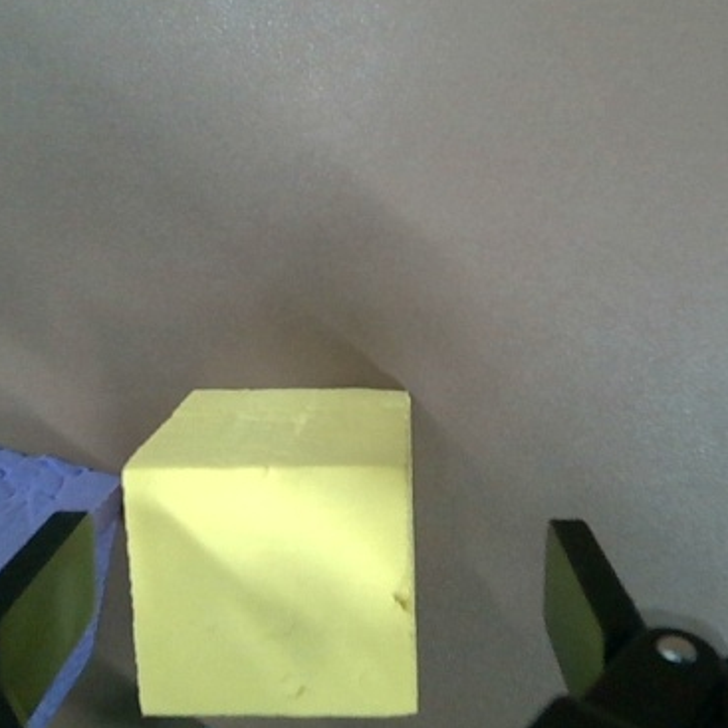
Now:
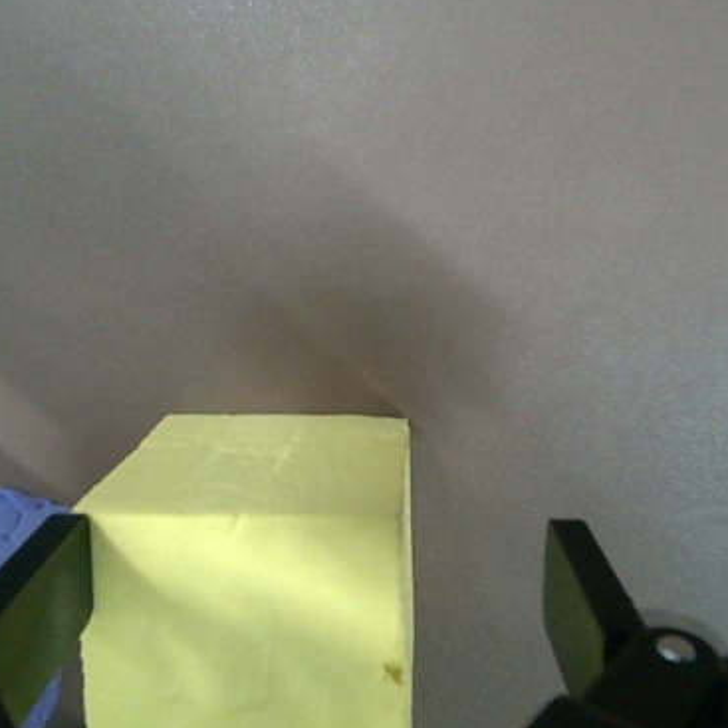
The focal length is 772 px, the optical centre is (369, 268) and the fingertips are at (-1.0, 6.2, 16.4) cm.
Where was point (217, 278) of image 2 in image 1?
[238, 267]
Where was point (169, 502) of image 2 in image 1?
[206, 459]
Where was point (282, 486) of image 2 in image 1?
[303, 445]
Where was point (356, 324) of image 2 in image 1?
[362, 308]
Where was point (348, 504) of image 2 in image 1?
[361, 457]
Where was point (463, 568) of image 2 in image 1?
[462, 528]
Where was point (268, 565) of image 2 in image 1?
[294, 510]
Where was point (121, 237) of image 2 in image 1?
[153, 230]
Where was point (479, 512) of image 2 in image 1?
[474, 477]
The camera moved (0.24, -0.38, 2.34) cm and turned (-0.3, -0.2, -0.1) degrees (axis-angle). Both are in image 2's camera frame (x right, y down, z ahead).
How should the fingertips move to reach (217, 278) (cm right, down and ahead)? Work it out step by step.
In image 1: (238, 267)
Lens distortion: small
Without the rotation = (238, 267) rotated by (0.3, 0.2, 0.1) degrees = (241, 263)
Disparity in x = 241 - 217 = 24 px
Pixels from centre = 241 - 369 = -128 px
Depth = (focal length * move right - pixels from centre * move ahead) / disparity = (772 * 0.24 - (-128) * 2.34) / 24 = (185.28 - (-299.52)) / 24 = 484.8 / 24 = 20.2 cm
Right of the camera = (x - centre x) * depth / focal length = (217 - 369) * 20.2 / 772 = -4.0 cm
Down from the camera = (y - centre y) * depth / focal length = (278 - 268) * 20.2 / 772 = 0.3 cm
Offset = (right, down, depth) - fingertips = (-4.0, 0.3, 20.2) - (-1.0, 6.2, 16.4) = (-3.0, -5.9, 3.8) cm
Between the fingers? no
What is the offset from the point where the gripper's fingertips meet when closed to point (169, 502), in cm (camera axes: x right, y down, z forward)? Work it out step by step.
In image 1: (206, 459)
Lens distortion: small
Without the rotation = (206, 459) rotated by (0.3, 0.2, 0.1) degrees = (209, 454)
Disparity in y = 454 - 502 = -48 px
Pixels from centre = 454 - 268 = 186 px
Depth = (focal length * move down - pixels from centre * move ahead) / disparity = (772 * (-0.38) - 186 * 2.34) / (-48) = (-293.36 - 435.24) / (-48) = -728.6 / (-48) = 15.2 cm
Right of the camera = (x - centre x) * depth / focal length = (169 - 369) * 15.2 / 772 = -3.9 cm
Down from the camera = (y - centre y) * depth / focal length = (502 - 268) * 15.2 / 772 = 4.6 cm
Offset = (right, down, depth) - fingertips = (-3.9, 4.6, 15.2) - (-1.0, 6.2, 16.4) = (-2.9, -1.6, -1.2) cm
Between the fingers? maybe
